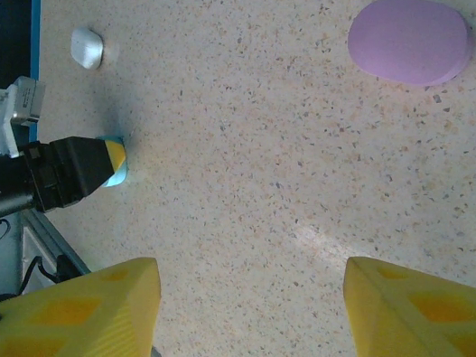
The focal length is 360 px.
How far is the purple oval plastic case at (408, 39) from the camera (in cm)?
17.3
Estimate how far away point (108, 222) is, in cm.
46.0
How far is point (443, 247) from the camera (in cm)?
19.2
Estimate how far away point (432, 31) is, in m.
0.17
